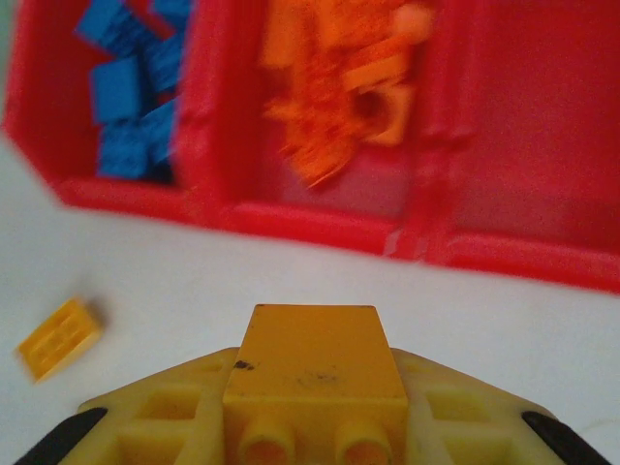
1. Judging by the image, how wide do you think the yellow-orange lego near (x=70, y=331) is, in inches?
1.3 inches.
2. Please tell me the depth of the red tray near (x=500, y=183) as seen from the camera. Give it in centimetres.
23.0 centimetres.
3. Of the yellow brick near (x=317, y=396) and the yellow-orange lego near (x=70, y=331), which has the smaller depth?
The yellow brick.
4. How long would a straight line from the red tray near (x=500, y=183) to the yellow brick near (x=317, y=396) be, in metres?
0.211 metres.
